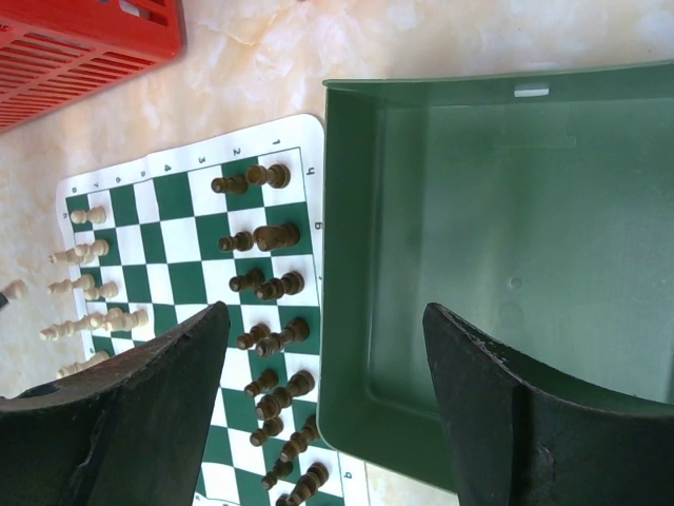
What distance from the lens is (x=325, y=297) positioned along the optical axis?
0.735ft

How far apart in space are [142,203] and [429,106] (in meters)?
0.267

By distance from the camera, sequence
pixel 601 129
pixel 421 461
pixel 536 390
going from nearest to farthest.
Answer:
pixel 536 390, pixel 601 129, pixel 421 461

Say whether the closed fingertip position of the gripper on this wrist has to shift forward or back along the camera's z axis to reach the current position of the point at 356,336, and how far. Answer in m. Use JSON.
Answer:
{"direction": "forward", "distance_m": 0.115}

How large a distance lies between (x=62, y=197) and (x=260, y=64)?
0.930 feet

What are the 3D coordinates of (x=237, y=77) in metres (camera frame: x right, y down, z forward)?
(-0.073, -0.131, 0.301)

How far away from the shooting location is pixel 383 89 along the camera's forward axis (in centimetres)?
19.9

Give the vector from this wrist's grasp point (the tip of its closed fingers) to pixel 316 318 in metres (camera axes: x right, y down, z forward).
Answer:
(-0.011, 0.024, 0.147)

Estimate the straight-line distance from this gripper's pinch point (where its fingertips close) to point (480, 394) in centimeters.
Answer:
6.7

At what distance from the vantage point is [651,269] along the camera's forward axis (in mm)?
197

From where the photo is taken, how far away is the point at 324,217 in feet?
0.702

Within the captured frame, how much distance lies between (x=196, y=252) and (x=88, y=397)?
290mm

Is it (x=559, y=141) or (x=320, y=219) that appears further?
(x=320, y=219)

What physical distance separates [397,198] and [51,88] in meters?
0.298

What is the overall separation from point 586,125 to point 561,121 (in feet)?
0.037

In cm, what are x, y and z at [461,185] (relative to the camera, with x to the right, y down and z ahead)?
(7.1, -4.1, 23.5)

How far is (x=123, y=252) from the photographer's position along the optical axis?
0.394m

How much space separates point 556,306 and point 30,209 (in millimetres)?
539

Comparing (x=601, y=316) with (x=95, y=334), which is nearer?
(x=601, y=316)

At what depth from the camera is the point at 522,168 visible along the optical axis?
21.8 cm

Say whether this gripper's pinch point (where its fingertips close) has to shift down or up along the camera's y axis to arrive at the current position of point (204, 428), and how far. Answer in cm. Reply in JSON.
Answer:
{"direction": "down", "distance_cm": 3.0}

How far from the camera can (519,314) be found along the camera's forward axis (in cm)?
23.0

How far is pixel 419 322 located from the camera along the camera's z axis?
10.21 inches

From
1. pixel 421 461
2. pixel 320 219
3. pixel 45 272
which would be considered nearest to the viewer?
pixel 421 461

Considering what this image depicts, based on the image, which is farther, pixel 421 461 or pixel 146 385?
pixel 421 461

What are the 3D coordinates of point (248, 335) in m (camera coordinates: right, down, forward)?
(-0.065, 0.058, 0.304)

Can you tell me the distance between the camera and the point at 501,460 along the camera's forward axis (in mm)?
82
